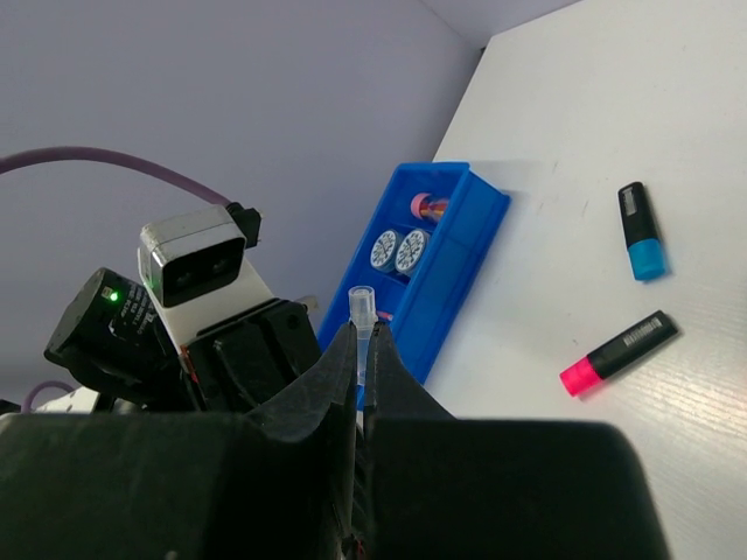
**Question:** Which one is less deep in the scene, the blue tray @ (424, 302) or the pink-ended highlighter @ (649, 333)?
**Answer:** The pink-ended highlighter.

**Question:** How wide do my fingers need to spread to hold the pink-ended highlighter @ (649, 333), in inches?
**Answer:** 0.9 inches.

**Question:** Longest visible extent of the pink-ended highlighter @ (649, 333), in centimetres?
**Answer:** 10.4 centimetres.

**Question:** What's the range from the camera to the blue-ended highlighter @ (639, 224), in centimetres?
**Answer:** 41.9 centimetres.

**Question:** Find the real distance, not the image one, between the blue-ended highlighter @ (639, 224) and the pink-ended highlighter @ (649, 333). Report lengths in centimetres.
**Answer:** 10.6 centimetres.

